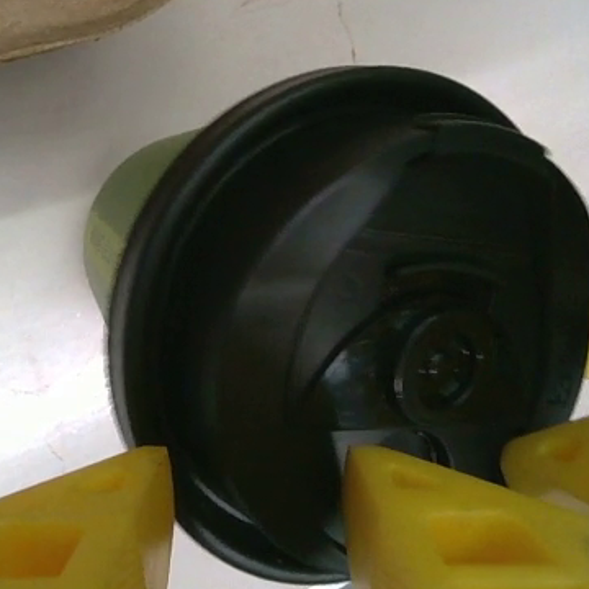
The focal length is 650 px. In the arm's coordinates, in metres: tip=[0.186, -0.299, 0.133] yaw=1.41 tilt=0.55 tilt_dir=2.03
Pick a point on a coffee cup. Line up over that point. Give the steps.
Coffee cup: pixel (346, 323)
Where the gripper would land: (258, 479)
Gap right in the image ≈ 0.010 m
Gap up in the image ≈ 0.024 m
Image right, in the arm's axes = (cos(yaw), sin(yaw)) = (cos(1.41), sin(1.41)) = (0.160, 0.987)
Image up, in the arm's axes = (-sin(yaw), cos(yaw)) = (-0.987, 0.160)
Move = gap right × image right + gap up × image up = 0.010 × (0.160, 0.987) + 0.024 × (-0.987, 0.160) = (-0.022, 0.014) m
Target = tip + move = (0.186, -0.299) + (-0.022, 0.014) = (0.164, -0.285) m
Length of the move = √((-0.022)² + 0.014²) = 0.026 m
Already lined up (within 0.02 m)? 0.026 ≥ 0.02, so no
